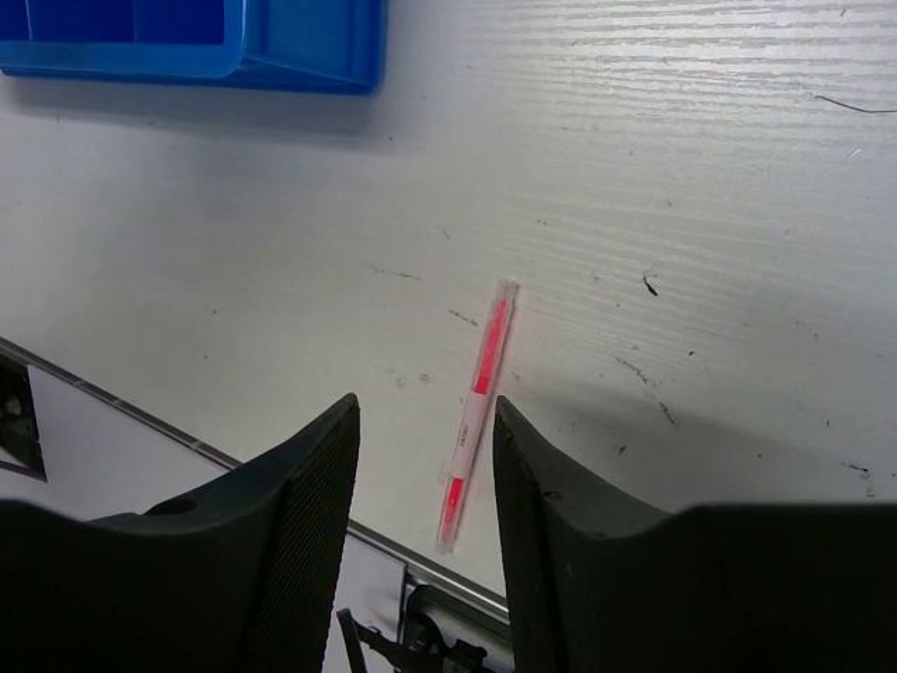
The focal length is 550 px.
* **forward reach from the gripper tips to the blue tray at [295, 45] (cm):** 13.2
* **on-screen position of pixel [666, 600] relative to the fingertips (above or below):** below
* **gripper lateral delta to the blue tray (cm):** left 5.2
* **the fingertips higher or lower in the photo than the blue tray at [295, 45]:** lower
